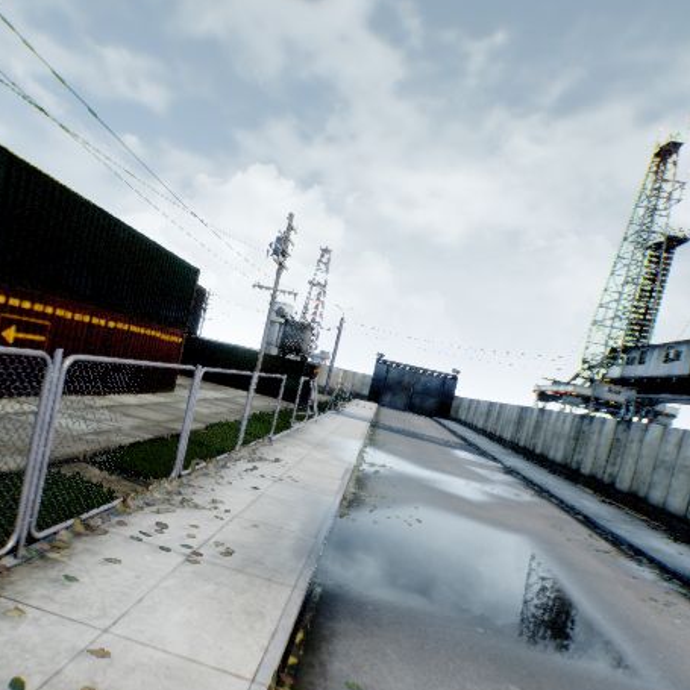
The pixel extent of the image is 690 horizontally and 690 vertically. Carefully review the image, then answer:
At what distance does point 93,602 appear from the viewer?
412cm

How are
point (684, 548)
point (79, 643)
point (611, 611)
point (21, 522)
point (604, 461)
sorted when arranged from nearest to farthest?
point (79, 643)
point (21, 522)
point (611, 611)
point (684, 548)
point (604, 461)

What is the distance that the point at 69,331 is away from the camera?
14.5 metres

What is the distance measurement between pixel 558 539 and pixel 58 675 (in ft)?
39.7

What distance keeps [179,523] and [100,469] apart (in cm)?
294

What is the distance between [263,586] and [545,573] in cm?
626

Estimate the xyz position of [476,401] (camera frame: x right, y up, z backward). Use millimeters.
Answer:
(14401, -6679, -54848)

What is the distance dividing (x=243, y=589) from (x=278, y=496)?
4.09 meters

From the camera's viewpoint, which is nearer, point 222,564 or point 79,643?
point 79,643

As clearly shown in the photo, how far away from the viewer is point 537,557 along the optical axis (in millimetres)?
10132

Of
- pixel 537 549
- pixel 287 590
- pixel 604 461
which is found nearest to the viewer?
pixel 287 590

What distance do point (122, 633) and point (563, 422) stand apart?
28.4 metres

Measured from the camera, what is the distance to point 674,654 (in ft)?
22.5

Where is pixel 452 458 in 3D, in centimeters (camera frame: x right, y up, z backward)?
(532, -589, -2439)

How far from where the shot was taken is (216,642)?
4.01 metres

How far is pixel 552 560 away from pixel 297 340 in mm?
35108

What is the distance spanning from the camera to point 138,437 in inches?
449

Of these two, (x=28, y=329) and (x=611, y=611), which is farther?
(x=28, y=329)

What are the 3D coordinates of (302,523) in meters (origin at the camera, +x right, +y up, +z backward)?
(-0.73, -3.08, -7.91)

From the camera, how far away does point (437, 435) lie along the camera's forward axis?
36929 mm

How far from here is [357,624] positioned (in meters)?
5.38

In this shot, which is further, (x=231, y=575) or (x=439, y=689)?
(x=231, y=575)

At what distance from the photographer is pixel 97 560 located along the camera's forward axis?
4923 millimetres
